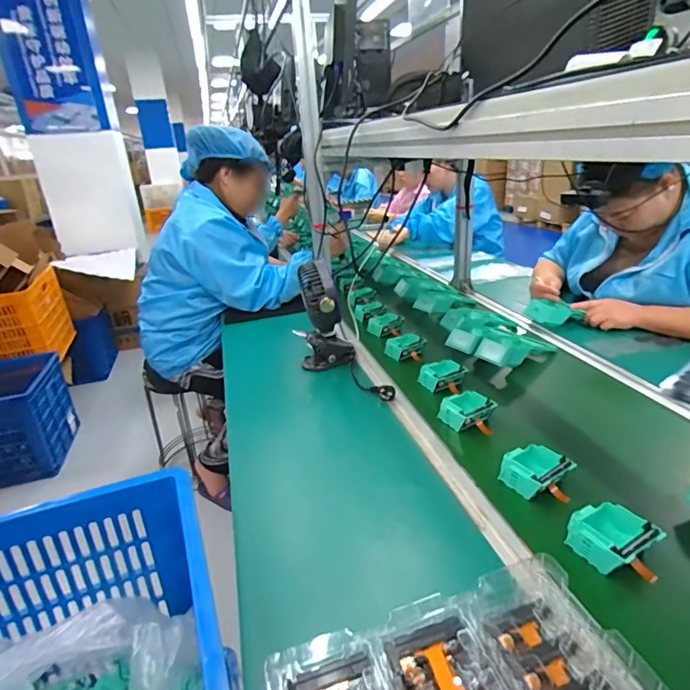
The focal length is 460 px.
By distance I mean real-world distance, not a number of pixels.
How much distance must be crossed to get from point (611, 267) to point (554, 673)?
3.795 ft

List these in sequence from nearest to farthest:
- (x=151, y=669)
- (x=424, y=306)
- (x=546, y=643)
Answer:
1. (x=546, y=643)
2. (x=151, y=669)
3. (x=424, y=306)

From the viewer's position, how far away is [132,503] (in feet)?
2.10

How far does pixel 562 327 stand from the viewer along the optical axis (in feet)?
3.90

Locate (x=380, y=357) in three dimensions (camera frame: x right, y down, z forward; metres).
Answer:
(0.086, 0.031, 1.093)

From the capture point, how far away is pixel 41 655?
577 millimetres

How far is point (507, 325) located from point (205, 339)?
95.6cm

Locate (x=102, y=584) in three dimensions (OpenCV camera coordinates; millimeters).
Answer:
(-352, 347, 665)

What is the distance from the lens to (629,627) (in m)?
0.47

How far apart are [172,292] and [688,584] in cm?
142.3

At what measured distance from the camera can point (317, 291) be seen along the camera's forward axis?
3.328 feet

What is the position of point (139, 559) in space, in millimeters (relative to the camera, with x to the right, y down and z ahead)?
(-304, 317, 676)

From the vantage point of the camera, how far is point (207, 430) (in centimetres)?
212.8

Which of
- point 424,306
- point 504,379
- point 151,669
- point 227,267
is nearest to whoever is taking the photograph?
point 151,669

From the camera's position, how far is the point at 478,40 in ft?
3.10

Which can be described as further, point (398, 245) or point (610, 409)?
point (398, 245)

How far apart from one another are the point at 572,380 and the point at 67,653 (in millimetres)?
950

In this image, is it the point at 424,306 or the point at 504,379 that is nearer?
the point at 504,379

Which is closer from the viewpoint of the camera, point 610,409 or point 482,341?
point 610,409

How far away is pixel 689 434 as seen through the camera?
0.77 m

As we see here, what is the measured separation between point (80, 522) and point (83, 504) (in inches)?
1.19

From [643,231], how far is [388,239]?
4.600ft

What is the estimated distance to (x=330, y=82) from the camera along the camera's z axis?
135.1 cm
